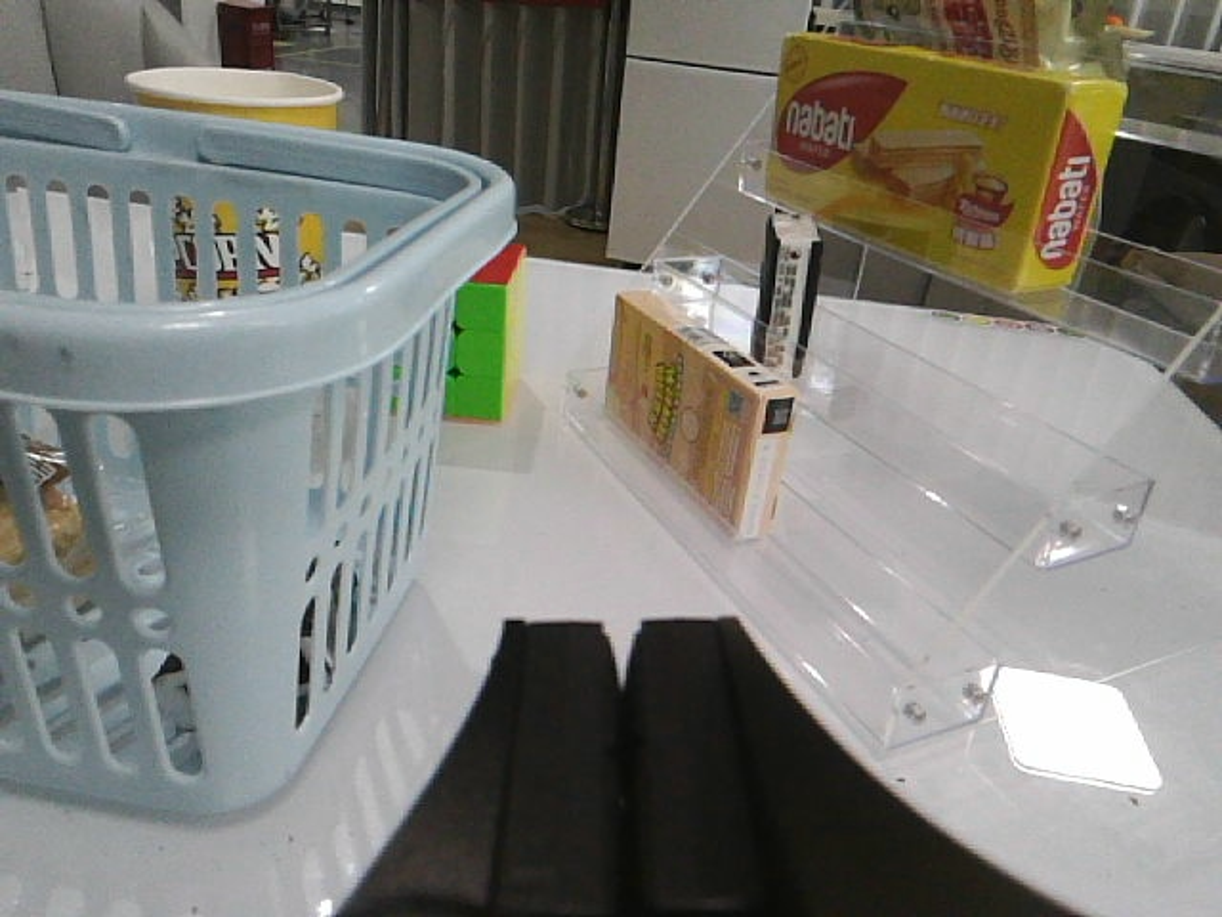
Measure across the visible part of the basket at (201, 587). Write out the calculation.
True size ~ 26.3 cm
Edges: (184, 813), (261, 124)
Size in the image = sqrt((261 - 184)**2 + (813 - 124)**2) = 693 px
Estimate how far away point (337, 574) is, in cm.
32.2
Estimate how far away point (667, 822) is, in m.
0.080
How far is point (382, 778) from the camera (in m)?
0.330
